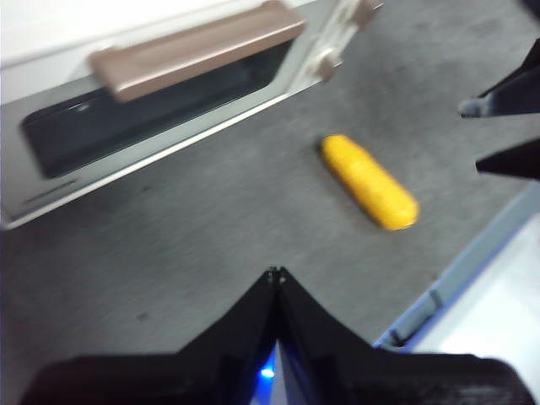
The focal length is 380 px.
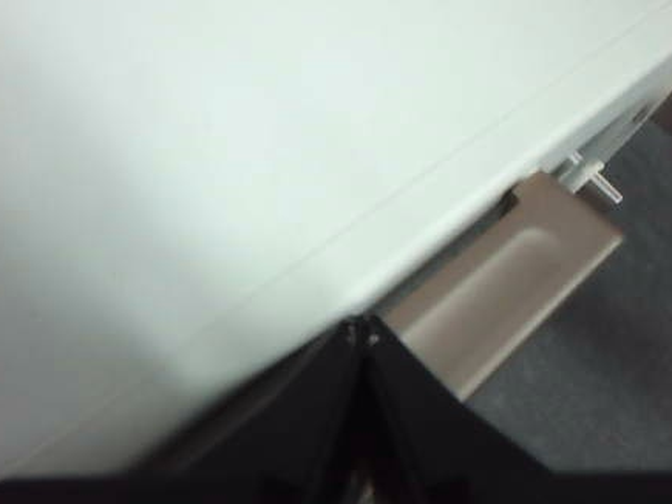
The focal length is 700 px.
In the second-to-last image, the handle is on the left.
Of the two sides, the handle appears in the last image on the right.
